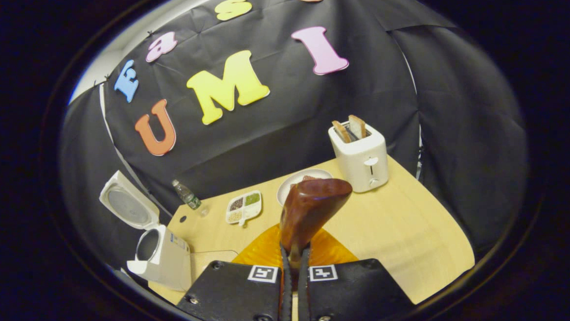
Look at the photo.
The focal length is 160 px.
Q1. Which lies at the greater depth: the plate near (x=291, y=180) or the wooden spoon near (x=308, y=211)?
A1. the plate

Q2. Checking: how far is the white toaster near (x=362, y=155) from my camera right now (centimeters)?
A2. approximately 33.7 cm

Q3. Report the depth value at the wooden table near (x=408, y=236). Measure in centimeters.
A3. approximately 22.1 cm

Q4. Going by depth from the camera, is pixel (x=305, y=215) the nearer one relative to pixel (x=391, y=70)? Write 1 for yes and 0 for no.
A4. 1

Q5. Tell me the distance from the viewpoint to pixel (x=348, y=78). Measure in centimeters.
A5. approximately 57.6 cm

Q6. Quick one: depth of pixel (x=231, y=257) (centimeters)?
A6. approximately 37.0 cm

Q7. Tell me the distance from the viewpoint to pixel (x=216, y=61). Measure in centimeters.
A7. approximately 55.5 cm

